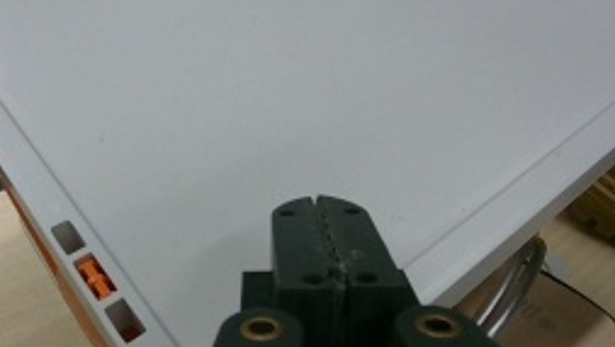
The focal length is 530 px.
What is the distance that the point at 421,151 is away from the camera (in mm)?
128

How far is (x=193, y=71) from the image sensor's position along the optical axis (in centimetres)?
16.1

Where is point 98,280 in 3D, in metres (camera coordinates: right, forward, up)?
(-0.038, 0.093, -0.019)

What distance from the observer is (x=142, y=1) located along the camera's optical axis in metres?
0.189

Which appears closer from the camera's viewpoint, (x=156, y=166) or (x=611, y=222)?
(x=156, y=166)

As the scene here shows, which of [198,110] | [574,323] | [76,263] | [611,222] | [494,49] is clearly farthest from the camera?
[611,222]

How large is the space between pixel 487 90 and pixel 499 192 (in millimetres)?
49

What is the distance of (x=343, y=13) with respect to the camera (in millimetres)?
185

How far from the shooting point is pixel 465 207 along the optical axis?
110 mm

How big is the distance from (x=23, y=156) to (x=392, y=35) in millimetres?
118

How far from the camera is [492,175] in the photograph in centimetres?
11.9

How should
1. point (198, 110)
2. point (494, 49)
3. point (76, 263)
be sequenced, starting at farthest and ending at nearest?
point (494, 49) > point (198, 110) > point (76, 263)

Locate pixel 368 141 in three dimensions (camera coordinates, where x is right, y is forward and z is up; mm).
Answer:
(15, 131, 8)

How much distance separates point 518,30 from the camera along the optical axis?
179 mm

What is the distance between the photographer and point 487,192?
0.114 m

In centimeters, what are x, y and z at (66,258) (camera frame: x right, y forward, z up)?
(-4.5, 9.5, -1.6)

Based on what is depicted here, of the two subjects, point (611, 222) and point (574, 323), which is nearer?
point (574, 323)

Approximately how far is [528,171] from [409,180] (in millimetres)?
26

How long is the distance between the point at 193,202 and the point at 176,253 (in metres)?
0.015

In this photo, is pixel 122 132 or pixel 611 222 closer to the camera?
pixel 122 132

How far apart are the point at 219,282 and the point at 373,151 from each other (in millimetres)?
52

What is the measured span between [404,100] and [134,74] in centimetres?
8.1

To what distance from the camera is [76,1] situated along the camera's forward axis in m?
0.188
